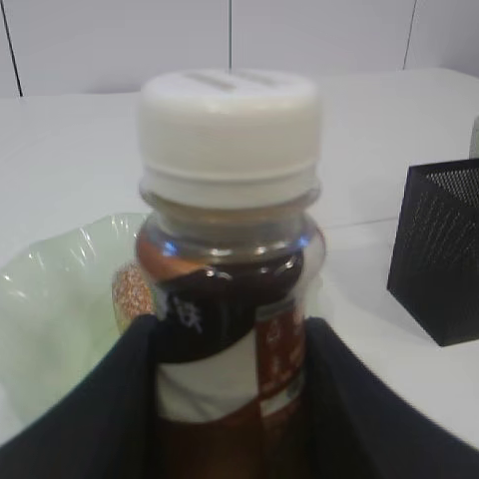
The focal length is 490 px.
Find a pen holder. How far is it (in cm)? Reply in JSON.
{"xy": [465, 261], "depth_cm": 30.8}
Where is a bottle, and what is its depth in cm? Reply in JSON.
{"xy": [231, 246], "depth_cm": 9.0}
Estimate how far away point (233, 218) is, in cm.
8.8
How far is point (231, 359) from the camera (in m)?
0.092
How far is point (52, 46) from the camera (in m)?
0.874
